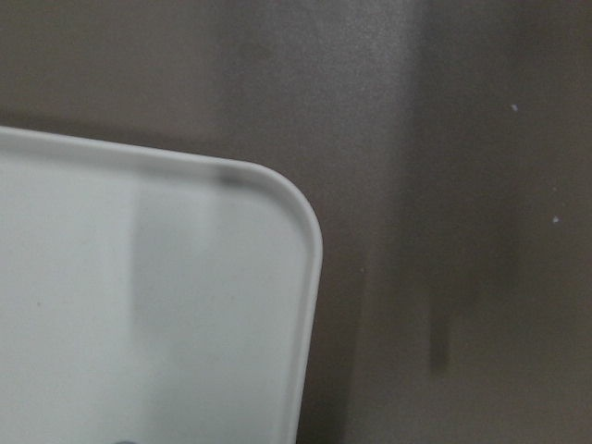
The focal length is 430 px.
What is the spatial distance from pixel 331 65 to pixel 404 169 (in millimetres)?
53

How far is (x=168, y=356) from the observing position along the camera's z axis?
7.05 inches

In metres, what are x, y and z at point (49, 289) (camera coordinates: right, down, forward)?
(-0.104, 0.029, 0.180)

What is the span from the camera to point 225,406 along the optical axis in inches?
7.04

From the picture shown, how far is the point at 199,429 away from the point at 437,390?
0.330ft

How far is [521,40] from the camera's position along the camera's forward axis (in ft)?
0.577

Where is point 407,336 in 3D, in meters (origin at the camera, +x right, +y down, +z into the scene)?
(0.046, 0.048, 0.178)

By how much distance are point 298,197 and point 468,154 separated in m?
0.073

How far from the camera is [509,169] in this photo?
6.94 inches

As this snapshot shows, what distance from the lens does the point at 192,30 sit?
0.179 m

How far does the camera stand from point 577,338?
17.6 centimetres

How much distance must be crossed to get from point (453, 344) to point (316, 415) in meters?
0.064

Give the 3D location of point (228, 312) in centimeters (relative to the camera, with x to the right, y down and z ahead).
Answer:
(-2.8, 3.8, 17.8)

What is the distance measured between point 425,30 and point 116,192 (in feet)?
0.477

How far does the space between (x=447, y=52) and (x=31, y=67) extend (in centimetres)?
17.5

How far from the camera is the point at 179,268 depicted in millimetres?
179

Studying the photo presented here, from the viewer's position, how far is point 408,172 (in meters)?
0.177

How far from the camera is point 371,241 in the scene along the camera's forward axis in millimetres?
178
